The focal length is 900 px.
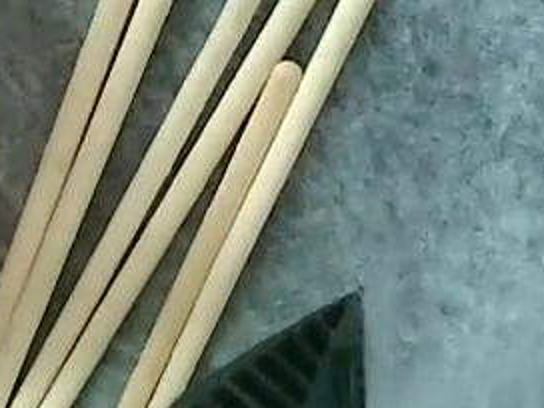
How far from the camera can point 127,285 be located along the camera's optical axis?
0.193 metres

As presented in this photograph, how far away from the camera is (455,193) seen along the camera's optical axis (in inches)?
6.56

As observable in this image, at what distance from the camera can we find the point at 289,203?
0.179 m

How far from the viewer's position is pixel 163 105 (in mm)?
182

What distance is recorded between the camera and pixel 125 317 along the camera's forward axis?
0.198 meters

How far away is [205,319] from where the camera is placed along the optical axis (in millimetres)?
189

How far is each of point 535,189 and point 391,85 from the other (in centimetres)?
3.3

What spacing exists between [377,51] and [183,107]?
3.9 cm

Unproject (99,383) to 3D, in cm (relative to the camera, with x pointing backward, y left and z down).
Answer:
(-20.9, 3.8, 4.0)

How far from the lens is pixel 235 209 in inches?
7.11

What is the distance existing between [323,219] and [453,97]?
0.036m

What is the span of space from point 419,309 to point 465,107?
0.042m

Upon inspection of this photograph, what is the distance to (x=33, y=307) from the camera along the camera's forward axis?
0.201 m

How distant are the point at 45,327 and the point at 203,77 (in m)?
0.071

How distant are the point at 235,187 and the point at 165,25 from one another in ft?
0.111

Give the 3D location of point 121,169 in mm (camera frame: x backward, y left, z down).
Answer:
(-190, 30, -7)

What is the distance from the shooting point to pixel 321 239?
0.179 m

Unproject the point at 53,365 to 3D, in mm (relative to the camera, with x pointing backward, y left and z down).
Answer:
(-204, 46, 35)
